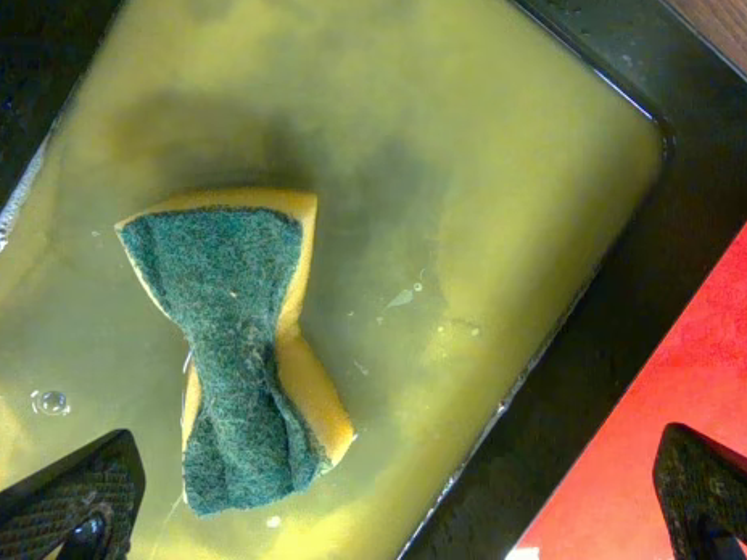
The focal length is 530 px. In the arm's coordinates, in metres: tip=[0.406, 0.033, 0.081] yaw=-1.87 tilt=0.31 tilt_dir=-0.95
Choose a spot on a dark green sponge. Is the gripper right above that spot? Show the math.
Dark green sponge: at (213, 255)
Where the gripper would land: (351, 316)
Error right in the picture ≈ -0.040 m
Error up in the picture ≈ 0.027 m
Picture right, in the arm's axes = (cos(yaw), sin(yaw)) = (cos(-1.87), sin(-1.87)) = (-0.295, -0.956)
Picture up, in the arm's axes = (-sin(yaw), cos(yaw)) = (0.956, -0.295)
Move = error right * picture right + error up * picture up = -0.040 * (-0.295, -0.956) + 0.027 * (0.956, -0.295) = (0.038, 0.030) m
Target = tip + move = (0.406, 0.033) + (0.038, 0.030) = (0.444, 0.063) m
Distance to move = sqrt(0.038^2 + 0.030^2) = 0.048 m
Lined up (within 0.02 m)? 0.048 >= 0.02, so no
